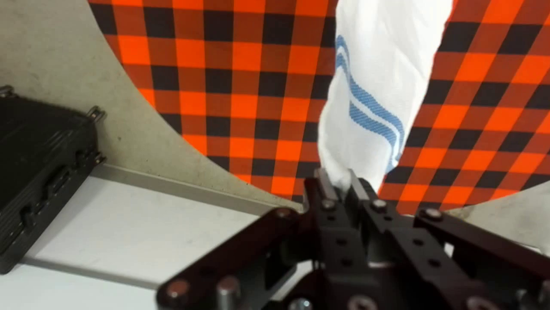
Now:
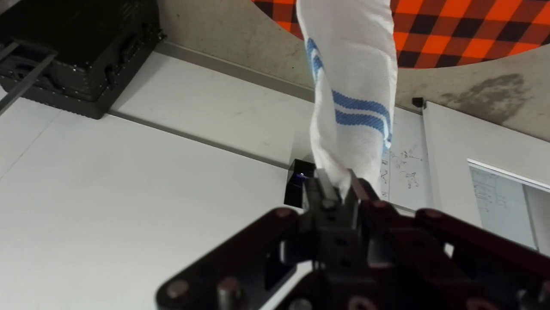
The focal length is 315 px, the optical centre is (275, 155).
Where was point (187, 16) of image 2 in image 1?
[130, 138]
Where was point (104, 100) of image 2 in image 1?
[16, 249]
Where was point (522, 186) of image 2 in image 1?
hidden
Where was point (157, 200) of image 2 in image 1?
out of view
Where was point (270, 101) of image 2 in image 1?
[224, 223]
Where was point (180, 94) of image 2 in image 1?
[119, 225]
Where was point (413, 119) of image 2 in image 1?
hidden
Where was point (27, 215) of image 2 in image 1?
out of view
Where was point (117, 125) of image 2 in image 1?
[30, 279]
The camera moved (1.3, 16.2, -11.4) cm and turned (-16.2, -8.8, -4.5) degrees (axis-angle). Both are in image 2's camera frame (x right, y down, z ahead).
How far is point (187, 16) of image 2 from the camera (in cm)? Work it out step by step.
In image 1: (130, 138)
Lens distortion: small
With the camera's turn undone = (130, 138) rotated by (16.2, 8.8, 4.5) degrees = (184, 39)
Parallax in y = 39 - 16 = 23 px
Pixels from centre = 39 - 155 = -116 px
Depth = (focal length * move down - pixels from centre * move ahead) / parallax = (315 * 16.2 - (-116) * (-11.4)) / 23 = (5103 - 1322.4) / 23 = 3780.6 / 23 = 164.4 cm
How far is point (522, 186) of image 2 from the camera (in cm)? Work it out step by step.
In image 1: hidden, so can't triangulate
Depth by eye: about 153.9 cm
